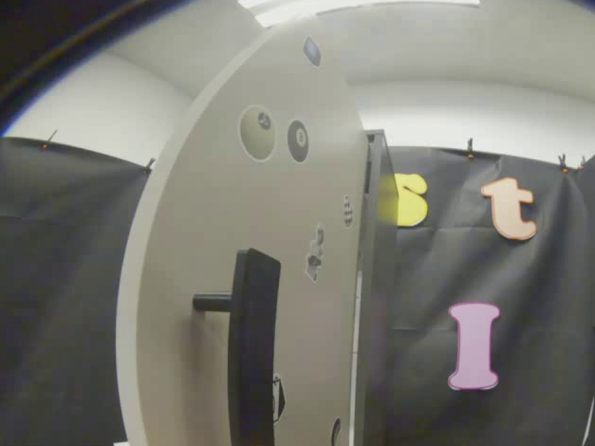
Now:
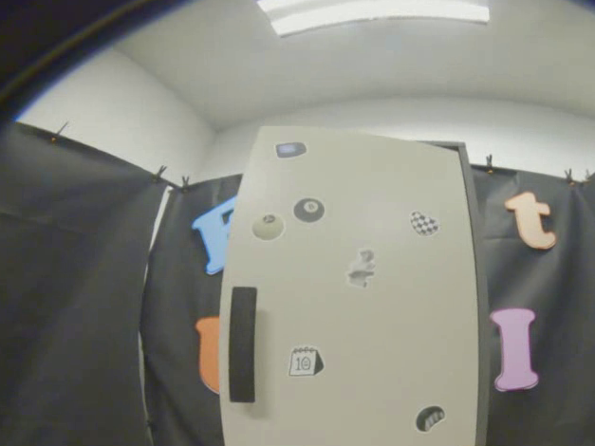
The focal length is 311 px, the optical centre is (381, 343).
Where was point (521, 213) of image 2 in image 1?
[498, 200]
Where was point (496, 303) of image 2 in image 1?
[457, 296]
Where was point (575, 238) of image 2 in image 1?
[560, 230]
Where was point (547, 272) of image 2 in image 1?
[521, 266]
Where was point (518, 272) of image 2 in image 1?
[487, 264]
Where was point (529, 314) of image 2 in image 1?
[493, 310]
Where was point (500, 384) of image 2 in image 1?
[453, 383]
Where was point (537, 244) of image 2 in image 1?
[513, 234]
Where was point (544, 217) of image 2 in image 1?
[525, 206]
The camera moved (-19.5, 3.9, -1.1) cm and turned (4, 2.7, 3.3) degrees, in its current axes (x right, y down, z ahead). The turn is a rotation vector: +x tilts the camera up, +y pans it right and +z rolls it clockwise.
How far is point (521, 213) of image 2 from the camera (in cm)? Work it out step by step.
In image 1: (498, 200)
Lens distortion: too large to triangulate
Depth by eye ≈ 99.6 cm
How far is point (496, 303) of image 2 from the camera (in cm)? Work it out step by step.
In image 1: (457, 296)
Lens distortion: too large to triangulate
Depth by eye ≈ 99.8 cm
